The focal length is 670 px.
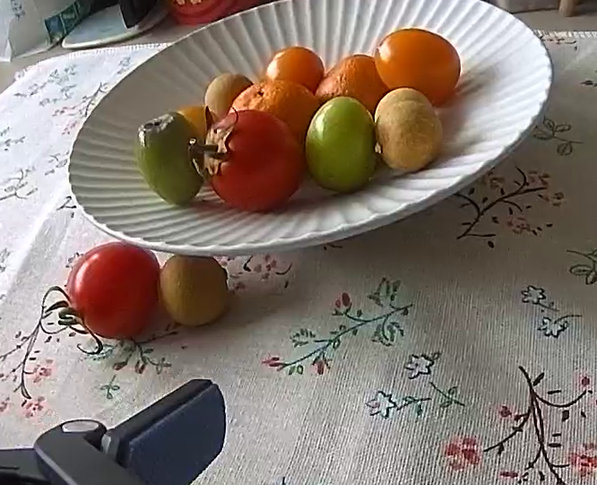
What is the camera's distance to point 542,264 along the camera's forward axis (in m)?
0.228

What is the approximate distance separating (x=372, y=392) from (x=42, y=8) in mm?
1560

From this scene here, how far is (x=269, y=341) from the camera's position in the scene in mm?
233

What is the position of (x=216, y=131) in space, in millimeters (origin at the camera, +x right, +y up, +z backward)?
(-31, 40, -242)

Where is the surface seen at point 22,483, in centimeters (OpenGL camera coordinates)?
(-3.9, -3.3, -8.3)

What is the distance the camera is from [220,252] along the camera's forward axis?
0.206 m

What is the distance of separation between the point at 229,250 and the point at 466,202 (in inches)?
4.16

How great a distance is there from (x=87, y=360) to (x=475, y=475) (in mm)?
150

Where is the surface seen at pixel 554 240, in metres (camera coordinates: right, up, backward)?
(0.095, 0.001, -0.237)

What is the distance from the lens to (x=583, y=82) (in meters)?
0.311

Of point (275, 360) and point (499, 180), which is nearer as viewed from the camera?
point (275, 360)

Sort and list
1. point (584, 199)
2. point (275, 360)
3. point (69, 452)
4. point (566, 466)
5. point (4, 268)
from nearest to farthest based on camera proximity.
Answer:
point (69, 452) < point (566, 466) < point (275, 360) < point (584, 199) < point (4, 268)

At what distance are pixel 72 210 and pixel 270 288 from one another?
0.127 metres

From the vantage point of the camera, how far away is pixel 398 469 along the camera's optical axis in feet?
0.595

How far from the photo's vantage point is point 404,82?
0.890 ft

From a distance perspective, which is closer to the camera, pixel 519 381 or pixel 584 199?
pixel 519 381

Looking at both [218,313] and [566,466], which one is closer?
[566,466]

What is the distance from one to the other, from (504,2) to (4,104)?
0.967 metres

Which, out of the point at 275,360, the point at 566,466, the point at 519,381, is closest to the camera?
the point at 566,466

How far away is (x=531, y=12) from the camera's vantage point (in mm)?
1135

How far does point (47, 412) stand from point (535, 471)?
0.172 m

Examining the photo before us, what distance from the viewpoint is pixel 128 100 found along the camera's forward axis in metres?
0.322

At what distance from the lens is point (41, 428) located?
0.226 m
